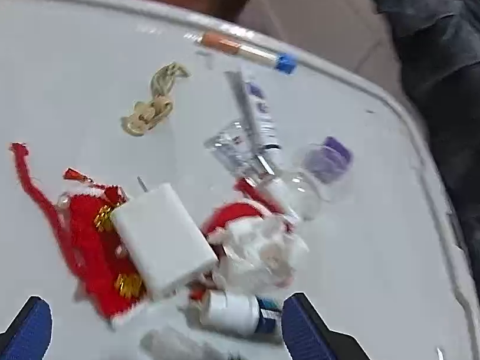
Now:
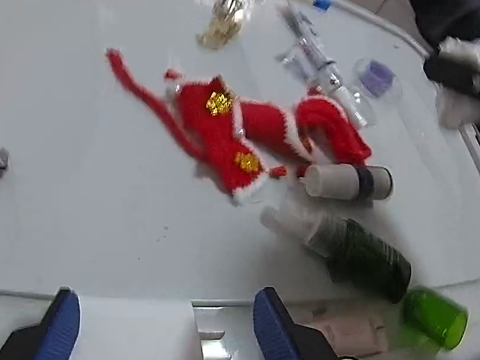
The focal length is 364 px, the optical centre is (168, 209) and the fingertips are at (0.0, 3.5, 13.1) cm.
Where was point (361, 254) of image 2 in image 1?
out of view
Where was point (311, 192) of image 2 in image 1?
[202, 319]
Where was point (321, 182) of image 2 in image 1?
[210, 313]
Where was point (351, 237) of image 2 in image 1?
out of view
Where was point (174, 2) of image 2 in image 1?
[111, 72]
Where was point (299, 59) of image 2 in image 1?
[236, 143]
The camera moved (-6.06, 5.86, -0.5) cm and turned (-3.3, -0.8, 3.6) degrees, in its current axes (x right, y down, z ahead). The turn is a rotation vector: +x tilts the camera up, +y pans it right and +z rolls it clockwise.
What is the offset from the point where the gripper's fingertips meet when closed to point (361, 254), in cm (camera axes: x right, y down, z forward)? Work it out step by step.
Same point in image 1: out of view, so can't triangulate
Depth by eye ≈ 17.1 cm
Right of the camera ≈ 10.1 cm
Down from the camera ≈ 2.4 cm
Offset = (right, down, depth) - fingertips = (10.1, 2.4, 17.1) - (0.0, 3.5, 13.1) = (10.1, -1.1, 4.0) cm
Between the fingers? no
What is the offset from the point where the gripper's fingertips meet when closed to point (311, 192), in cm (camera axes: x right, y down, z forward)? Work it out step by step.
Same point in image 1: (202, 319)
Lens distortion: small
With the camera's turn undone = (202, 319) rotated by (3.3, 0.8, -3.6) degrees = (213, 294)
Parallax in y = 294 - 192 = 102 px
Pixels from centre = 294 - 209 = 85 px
Depth = (focal length × move down - pixels from centre × move ahead) / parallax = (364 × 5.86 - 85 × (-0.5)) / 102 = (2133.04 - (-42.5)) / 102 = 2175.54 / 102 = 21.3 cm
Right of the camera ≈ 8.9 cm
Down from the camera ≈ -1.1 cm
Offset = (right, down, depth) - fingertips = (8.9, -1.1, 21.3) - (0.0, 3.5, 13.1) = (8.9, -4.6, 8.2) cm
Between the fingers? no
